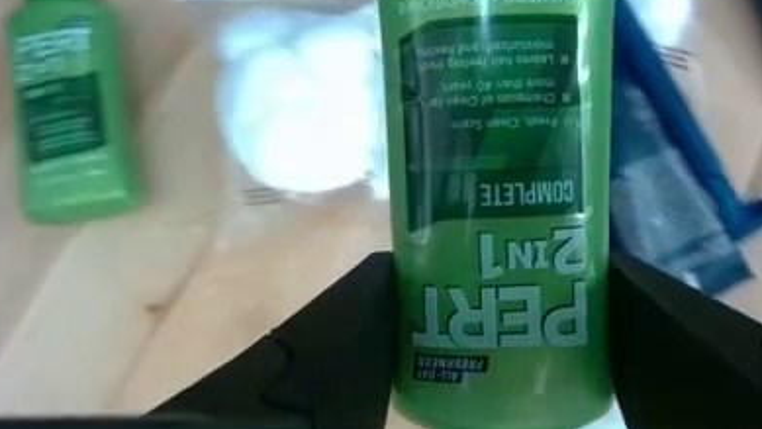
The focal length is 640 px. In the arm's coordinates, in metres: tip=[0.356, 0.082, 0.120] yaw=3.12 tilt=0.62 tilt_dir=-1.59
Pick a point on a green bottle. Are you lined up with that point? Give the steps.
Green bottle: at (498, 165)
Where the gripper would land if it went straight down: (510, 287)
Gap right in the image ≈ -0.004 m
Gap up in the image ≈ 0.014 m
Image right, in the arm's axes = (cos(yaw), sin(yaw)) = (cos(3.12), sin(3.12)) = (-1.000, 0.022)
Image up, in the arm's axes = (-sin(yaw), cos(yaw)) = (-0.022, -1.000)
Move = gap right × image right + gap up × image up = -0.004 × (-1.000, 0.022) + 0.014 × (-0.022, -1.000) = (0.004, -0.014) m
Goal = tip + move = (0.356, 0.082) + (0.004, -0.014) = (0.360, 0.068) m
Length of the move = √(0.004² + (-0.014)²) = 0.015 m
Lined up (within 0.02 m)? 0.015 < 0.02, so yes
